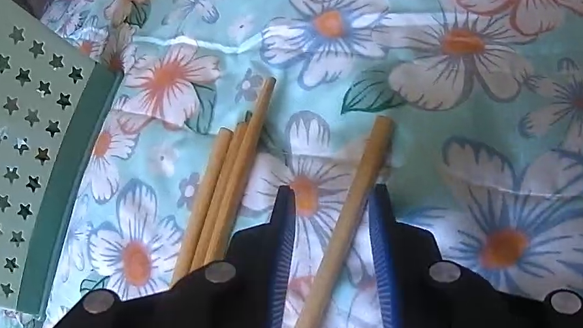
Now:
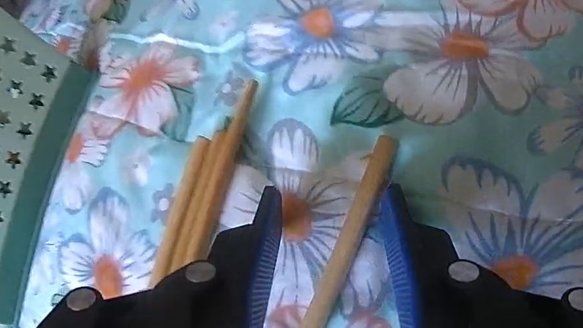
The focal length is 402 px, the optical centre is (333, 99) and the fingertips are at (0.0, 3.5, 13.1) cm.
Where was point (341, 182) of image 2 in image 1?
[347, 162]
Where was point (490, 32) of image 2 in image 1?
[485, 30]
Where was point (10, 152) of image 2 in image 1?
[39, 149]
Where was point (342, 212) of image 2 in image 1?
[345, 188]
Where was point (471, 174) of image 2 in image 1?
[469, 152]
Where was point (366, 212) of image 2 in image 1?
[365, 185]
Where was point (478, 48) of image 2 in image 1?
[474, 44]
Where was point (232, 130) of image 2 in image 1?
[252, 123]
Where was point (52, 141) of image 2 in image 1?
[79, 138]
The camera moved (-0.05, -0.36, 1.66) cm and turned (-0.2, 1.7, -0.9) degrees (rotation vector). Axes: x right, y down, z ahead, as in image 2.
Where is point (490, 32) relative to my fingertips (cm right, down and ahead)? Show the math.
Match in image 1: (485, 30)
Lens distortion: small
Corrected for the turn = (485, 30) rotated by (0.2, -1.7, 0.9) degrees = (473, 32)
Disparity in x = 473 - 490 = -17 px
Pixels from centre = 473 - 333 = 140 px
Depth = (focal length * move right - pixels from centre * move ahead) / disparity = (402 * (-0.05) - 140 * 1.66) / (-17) = (-20.1 - 232.4) / (-17) = -252.5 / (-17) = 14.9 cm
Right of the camera: about 6.2 cm
Down from the camera: about -2.6 cm
From the fingertips = (right, down, depth) - fingertips = (6.2, -2.6, 14.9) - (0.0, 3.5, 13.1) = (6.2, -6.1, 1.8) cm
Would closing now pinch that exact spot? no
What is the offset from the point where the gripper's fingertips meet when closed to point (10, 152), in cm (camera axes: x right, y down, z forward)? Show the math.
Match in image 1: (39, 149)
Lens distortion: too large to triangulate
Estimated depth: about 17.3 cm
Right of the camera: about -18.4 cm
Down from the camera: about 3.0 cm
From the fingertips = (right, down, depth) - fingertips = (-18.4, 3.0, 17.3) - (0.0, 3.5, 13.1) = (-18.4, -0.5, 4.2) cm
Would closing now pinch that exact spot? no
